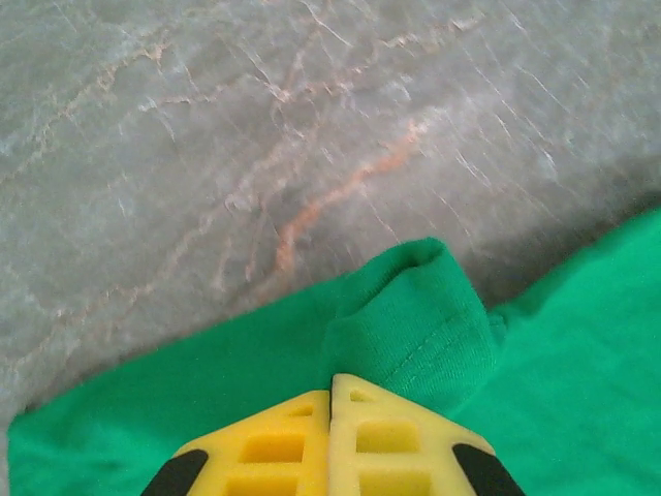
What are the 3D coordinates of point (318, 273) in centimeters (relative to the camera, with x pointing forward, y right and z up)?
(17.9, -0.3, -1.1)

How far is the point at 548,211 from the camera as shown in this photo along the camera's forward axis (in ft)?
0.613

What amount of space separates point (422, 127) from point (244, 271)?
0.327 feet

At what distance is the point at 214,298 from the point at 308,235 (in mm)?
49

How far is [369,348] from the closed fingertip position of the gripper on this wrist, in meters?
0.021

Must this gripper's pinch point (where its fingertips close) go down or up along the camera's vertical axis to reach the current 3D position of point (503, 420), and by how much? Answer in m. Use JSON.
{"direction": "down", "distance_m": 0.047}

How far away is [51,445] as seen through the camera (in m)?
0.165

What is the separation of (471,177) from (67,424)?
201 mm

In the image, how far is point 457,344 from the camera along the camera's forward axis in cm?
11.4

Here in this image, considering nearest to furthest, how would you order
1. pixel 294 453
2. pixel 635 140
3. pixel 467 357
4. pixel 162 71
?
pixel 294 453 → pixel 467 357 → pixel 162 71 → pixel 635 140

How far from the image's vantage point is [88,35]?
6.29 inches

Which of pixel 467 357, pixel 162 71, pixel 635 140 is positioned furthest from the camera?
pixel 635 140

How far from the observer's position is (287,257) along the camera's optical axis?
177mm

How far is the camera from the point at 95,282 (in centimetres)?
17.0

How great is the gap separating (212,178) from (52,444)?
12.7 centimetres

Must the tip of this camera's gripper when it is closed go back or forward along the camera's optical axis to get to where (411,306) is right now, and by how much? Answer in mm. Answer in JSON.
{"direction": "forward", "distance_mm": 24}

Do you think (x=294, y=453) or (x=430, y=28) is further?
(x=430, y=28)

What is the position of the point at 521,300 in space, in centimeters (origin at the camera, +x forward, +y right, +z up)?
(18.5, 9.0, -2.3)

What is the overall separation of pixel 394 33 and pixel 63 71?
13.6 centimetres

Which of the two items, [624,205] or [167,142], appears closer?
[167,142]

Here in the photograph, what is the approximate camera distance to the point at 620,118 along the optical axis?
186 mm

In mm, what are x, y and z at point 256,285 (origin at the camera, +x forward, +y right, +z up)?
(177, -30, -16)

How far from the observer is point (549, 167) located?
0.185 metres

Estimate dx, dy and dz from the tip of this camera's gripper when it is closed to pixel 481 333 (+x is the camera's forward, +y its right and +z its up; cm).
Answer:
(2.3, 4.4, 1.0)

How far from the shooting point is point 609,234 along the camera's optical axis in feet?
0.612

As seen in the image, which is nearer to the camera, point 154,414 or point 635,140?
point 154,414

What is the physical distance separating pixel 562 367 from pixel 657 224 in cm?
7.7
